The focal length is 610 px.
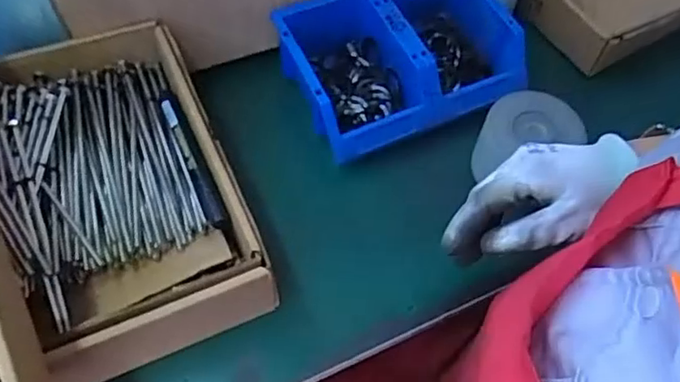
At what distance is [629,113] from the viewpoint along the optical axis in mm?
635

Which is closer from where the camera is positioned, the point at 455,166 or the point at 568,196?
the point at 568,196

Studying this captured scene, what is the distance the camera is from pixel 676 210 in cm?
29.3

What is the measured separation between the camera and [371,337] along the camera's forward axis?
0.501 meters

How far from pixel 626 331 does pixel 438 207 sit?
0.259 m

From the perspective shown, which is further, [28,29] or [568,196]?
[28,29]

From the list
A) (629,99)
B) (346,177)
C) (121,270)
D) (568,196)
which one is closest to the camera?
(568,196)

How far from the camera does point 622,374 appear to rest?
0.822ft

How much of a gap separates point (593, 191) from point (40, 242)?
38.5 cm

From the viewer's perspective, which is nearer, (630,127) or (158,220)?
(158,220)

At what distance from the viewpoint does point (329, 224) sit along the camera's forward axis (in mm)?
517

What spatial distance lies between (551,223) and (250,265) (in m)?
0.209

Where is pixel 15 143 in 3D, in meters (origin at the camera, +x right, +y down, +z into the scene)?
(-0.244, -0.036, 0.459)

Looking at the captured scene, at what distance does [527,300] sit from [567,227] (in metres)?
0.085

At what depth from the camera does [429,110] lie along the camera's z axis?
0.570m

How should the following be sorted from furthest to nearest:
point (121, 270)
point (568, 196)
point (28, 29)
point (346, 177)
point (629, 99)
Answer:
point (28, 29)
point (629, 99)
point (346, 177)
point (121, 270)
point (568, 196)

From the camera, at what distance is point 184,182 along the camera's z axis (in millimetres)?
486

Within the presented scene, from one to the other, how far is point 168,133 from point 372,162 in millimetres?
181

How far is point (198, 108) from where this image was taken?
0.494 meters

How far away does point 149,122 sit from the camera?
52.3cm

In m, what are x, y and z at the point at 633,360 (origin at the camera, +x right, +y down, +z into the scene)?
(0.125, 0.072, 0.254)

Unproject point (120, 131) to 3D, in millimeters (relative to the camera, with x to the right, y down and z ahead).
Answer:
(-184, -49, 513)

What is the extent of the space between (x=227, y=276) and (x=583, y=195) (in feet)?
0.815
